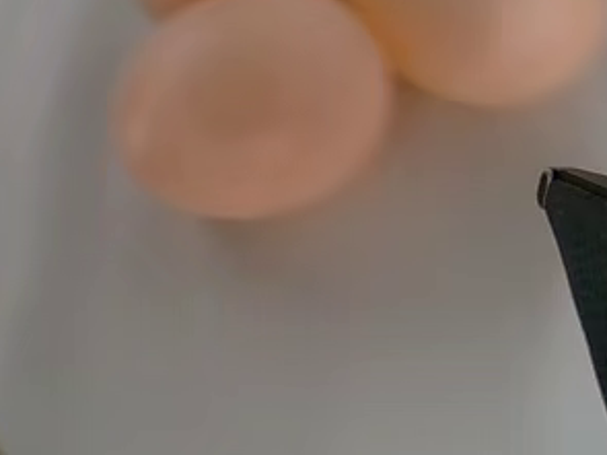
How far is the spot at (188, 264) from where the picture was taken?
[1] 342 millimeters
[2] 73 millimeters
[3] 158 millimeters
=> [3] 158 millimeters
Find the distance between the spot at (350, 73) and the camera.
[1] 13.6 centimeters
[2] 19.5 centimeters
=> [1] 13.6 centimeters
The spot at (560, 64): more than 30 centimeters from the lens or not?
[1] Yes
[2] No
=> [2] No
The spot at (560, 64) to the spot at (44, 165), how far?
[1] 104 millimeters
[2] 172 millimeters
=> [1] 104 millimeters
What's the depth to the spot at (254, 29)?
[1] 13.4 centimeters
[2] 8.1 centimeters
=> [1] 13.4 centimeters
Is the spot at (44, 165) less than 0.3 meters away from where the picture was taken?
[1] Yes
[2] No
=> [1] Yes
